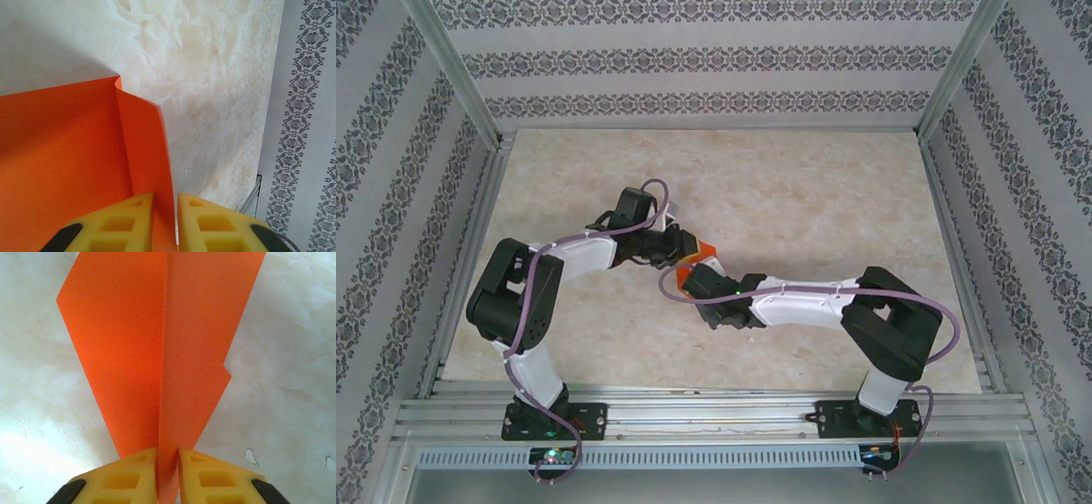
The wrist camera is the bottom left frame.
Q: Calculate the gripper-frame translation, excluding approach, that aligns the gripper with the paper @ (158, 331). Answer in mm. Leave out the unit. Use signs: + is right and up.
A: [-6, 48]
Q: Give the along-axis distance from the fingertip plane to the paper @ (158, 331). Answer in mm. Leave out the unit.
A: 45
